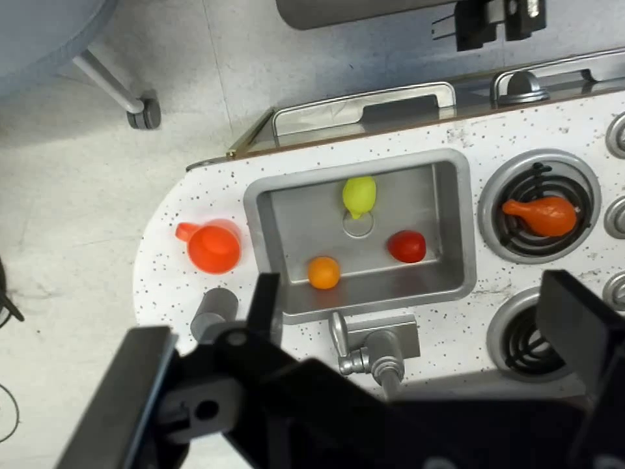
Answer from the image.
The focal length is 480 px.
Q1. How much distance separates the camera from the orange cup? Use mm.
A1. 500 mm

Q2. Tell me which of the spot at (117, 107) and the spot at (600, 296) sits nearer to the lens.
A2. the spot at (600, 296)

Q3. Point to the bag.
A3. I can't tell, because I don't see any bag.

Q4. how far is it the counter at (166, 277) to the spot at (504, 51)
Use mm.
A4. 839 mm

